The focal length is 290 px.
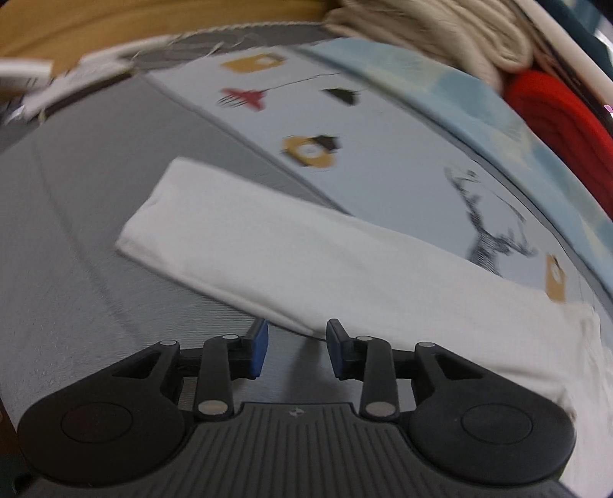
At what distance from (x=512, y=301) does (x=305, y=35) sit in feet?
2.436

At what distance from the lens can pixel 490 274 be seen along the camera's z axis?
269mm

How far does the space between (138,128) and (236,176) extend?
151 millimetres

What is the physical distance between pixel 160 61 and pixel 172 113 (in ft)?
0.728

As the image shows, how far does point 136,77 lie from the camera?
1.139ft

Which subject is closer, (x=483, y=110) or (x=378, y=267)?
(x=378, y=267)

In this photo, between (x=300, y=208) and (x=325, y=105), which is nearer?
(x=300, y=208)

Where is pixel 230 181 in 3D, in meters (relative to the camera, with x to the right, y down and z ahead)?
(-0.063, -0.071, 0.255)

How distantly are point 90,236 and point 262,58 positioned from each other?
45.5cm

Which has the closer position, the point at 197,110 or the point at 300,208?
the point at 300,208

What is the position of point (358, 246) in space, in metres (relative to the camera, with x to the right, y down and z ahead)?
(0.052, -0.009, 0.245)

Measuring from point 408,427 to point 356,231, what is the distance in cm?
21.0

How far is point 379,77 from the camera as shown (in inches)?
18.71

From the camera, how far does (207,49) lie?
1.448 feet

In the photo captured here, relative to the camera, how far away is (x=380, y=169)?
12.43 inches

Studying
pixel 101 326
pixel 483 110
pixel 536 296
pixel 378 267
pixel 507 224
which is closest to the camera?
pixel 101 326

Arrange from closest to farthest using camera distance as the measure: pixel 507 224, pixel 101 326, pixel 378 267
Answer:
pixel 101 326, pixel 378 267, pixel 507 224

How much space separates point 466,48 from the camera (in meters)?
0.443

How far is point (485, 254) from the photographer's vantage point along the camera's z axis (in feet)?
0.926

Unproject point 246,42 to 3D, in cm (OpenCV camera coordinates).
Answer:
(-11.4, -46.7, 48.8)

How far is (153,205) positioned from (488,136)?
0.573 metres

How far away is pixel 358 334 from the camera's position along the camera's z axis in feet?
0.659

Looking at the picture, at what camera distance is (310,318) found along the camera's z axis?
199 millimetres
